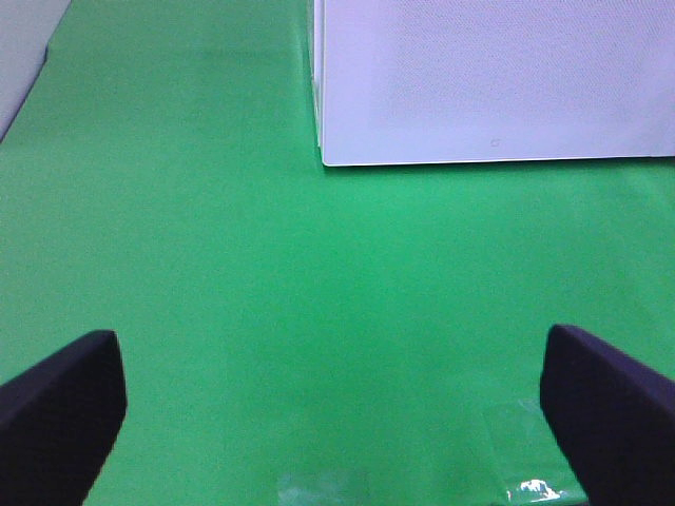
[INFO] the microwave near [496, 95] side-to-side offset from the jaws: right: 15.5 cm
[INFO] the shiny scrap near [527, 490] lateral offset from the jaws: right: 12.8 cm
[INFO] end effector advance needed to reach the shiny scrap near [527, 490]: 15.8 cm
